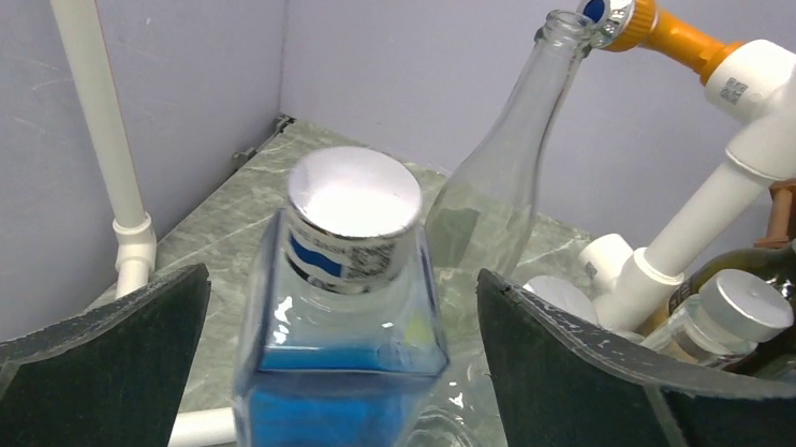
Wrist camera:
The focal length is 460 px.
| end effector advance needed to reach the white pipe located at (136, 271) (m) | 0.148 |
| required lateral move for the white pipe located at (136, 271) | left |
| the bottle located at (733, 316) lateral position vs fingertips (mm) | 172 to the right |
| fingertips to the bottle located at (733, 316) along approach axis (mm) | 18 |
